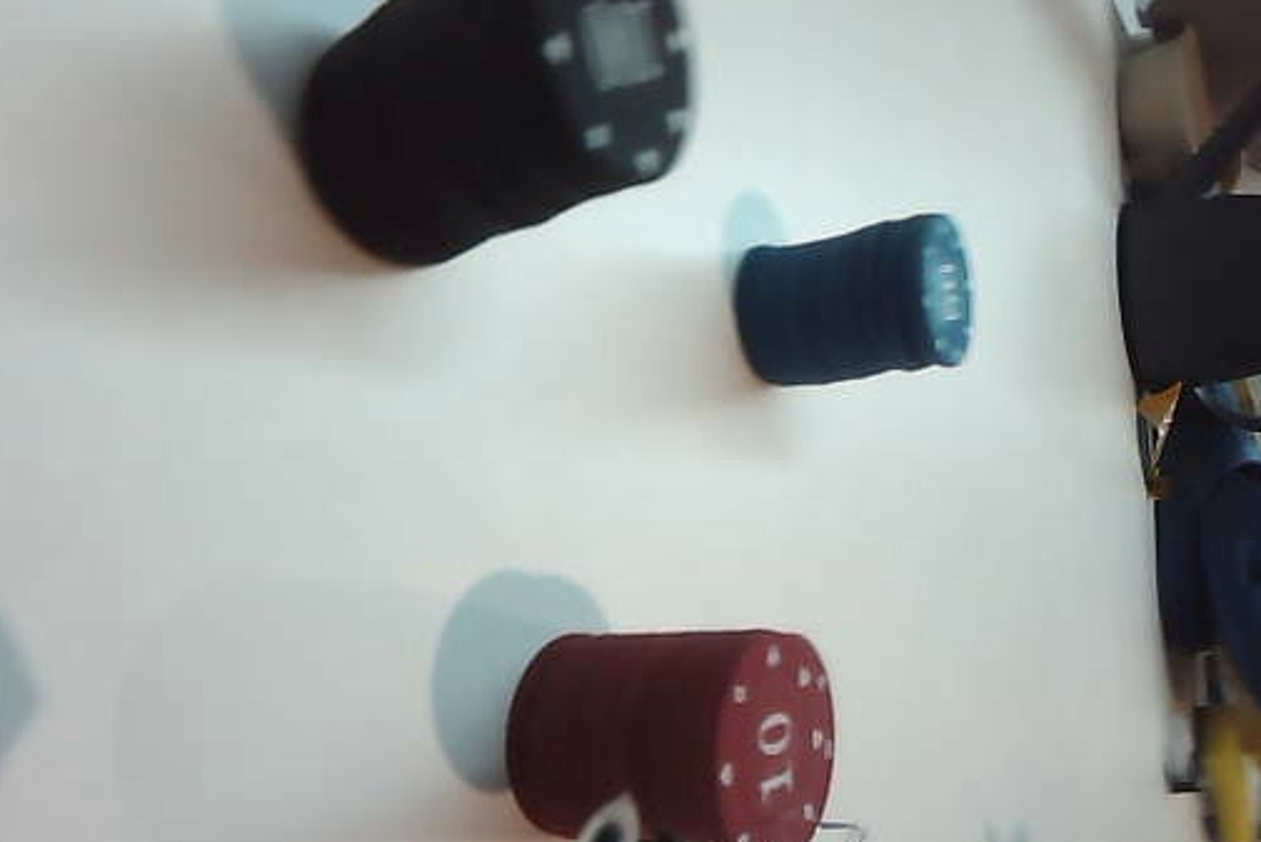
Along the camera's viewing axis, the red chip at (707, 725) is 190 mm out.
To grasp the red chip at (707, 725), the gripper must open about 34 mm.
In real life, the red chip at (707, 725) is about 60 mm long.
